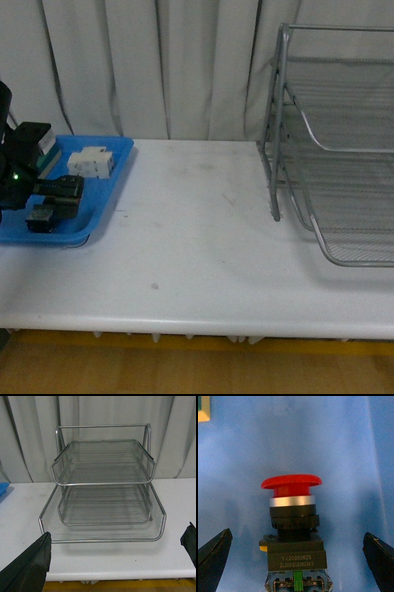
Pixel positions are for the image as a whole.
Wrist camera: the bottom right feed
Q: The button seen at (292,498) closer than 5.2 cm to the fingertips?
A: yep
